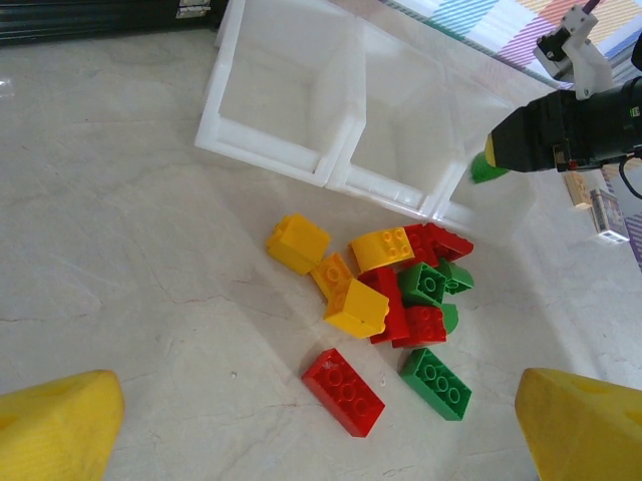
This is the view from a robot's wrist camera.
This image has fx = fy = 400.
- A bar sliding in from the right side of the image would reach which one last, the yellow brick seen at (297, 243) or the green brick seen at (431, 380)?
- The yellow brick.
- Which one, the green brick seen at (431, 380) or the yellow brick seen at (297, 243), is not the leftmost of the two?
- The green brick.
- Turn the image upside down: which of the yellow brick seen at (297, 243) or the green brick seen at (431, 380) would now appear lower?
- The yellow brick.
